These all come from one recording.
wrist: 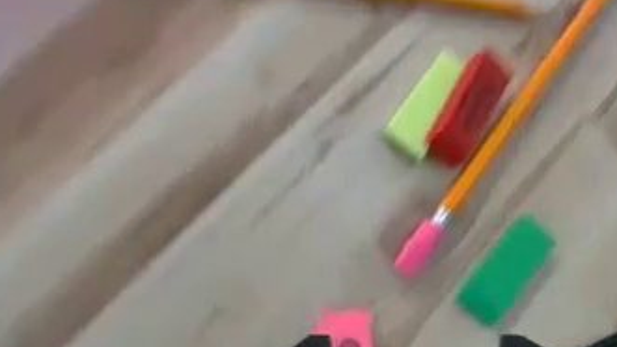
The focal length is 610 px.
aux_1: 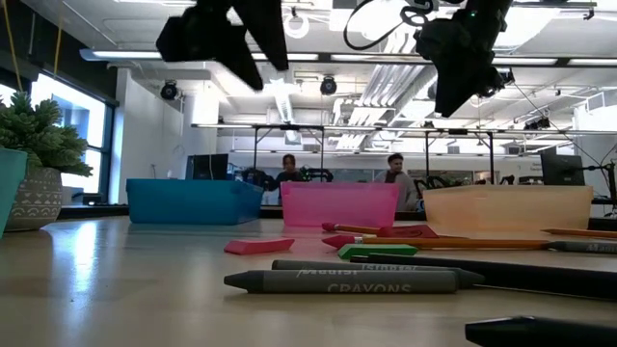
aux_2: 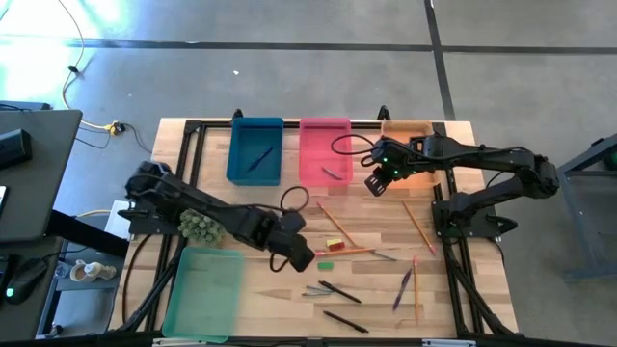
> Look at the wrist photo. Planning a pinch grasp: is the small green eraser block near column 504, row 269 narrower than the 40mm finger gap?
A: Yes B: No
A
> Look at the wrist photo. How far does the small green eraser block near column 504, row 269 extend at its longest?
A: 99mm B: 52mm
B
